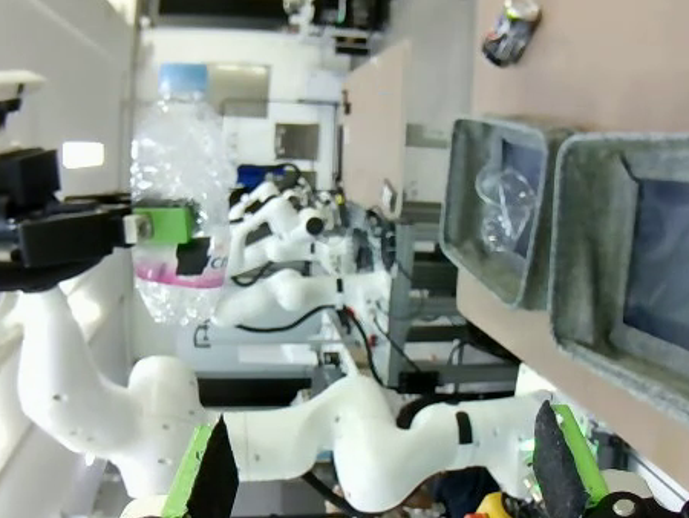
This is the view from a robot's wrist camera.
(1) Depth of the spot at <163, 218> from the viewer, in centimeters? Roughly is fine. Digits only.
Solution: 34
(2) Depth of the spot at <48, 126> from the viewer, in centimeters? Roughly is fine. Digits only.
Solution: 319
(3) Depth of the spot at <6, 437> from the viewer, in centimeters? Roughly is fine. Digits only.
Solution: 250
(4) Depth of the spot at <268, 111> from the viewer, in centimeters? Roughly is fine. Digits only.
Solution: 550
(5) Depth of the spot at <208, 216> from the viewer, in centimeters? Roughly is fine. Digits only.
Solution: 36
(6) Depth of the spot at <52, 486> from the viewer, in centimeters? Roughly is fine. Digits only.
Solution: 303
